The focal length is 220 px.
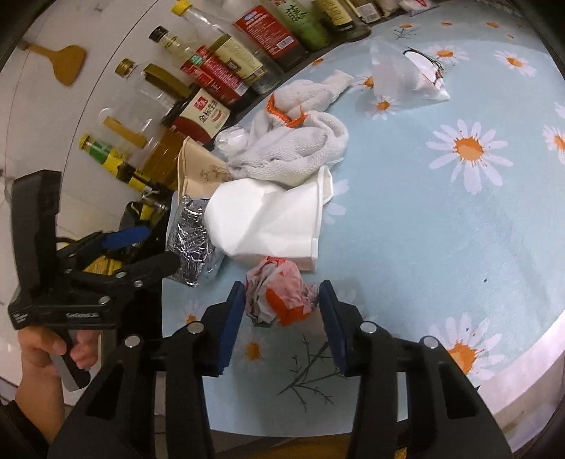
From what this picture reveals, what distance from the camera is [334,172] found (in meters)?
0.167

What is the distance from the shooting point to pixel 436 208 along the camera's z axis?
0.347 ft

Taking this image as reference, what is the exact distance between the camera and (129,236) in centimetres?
19.7

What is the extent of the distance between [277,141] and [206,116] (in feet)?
0.808

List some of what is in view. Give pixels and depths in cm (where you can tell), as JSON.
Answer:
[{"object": "crushed white cup", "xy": [272, 219], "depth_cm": 13.3}, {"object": "daisy-print bench", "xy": [459, 219], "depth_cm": 9.3}, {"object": "clear plastic bag", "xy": [406, 74]}]

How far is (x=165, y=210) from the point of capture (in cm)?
42.4

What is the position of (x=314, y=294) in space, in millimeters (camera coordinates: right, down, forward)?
(18, 32, 112)

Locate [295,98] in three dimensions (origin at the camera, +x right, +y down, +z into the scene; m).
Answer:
(0.015, -0.135, 0.185)

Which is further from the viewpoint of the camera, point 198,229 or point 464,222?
point 198,229

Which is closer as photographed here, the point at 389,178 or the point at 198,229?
the point at 389,178

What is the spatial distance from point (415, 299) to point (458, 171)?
8.7 centimetres

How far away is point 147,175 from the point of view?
1.228 feet

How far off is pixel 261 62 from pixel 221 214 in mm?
300

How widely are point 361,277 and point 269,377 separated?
9.8 centimetres

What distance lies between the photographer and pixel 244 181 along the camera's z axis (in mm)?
158

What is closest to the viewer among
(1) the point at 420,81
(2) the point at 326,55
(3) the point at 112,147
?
(1) the point at 420,81

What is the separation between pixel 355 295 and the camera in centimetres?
12.1

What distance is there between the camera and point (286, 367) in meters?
0.130
